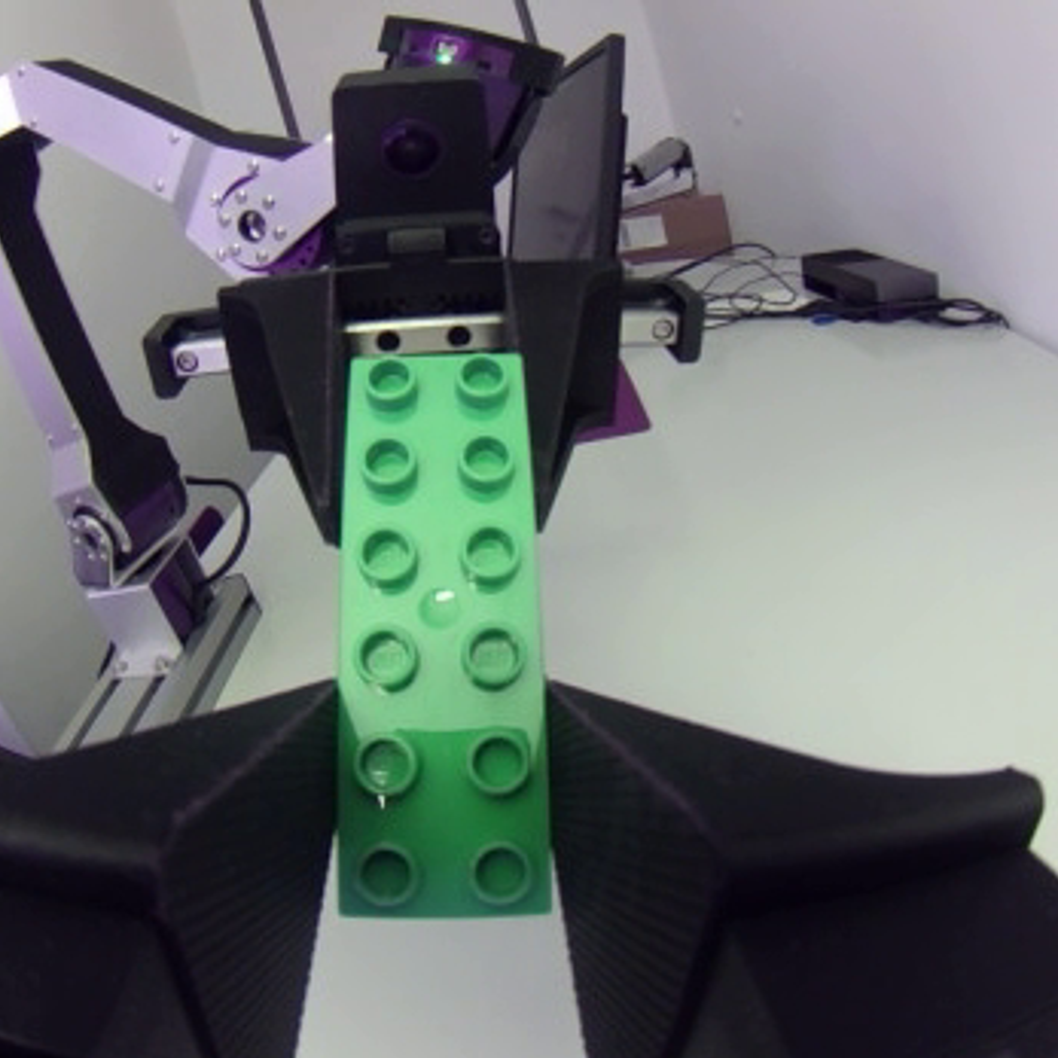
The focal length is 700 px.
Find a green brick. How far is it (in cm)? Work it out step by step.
Location: (440, 666)
Edge pixels: (339, 635), (538, 635)
Apparent span = 538 - 339 = 199 px
Actual span: about 3.2 cm
Depth = focal length * actual span / apparent span = 700 * 3.2 / 199 = 11.3 cm
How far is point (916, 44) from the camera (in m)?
0.65
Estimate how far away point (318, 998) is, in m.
0.24
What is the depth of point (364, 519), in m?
0.12
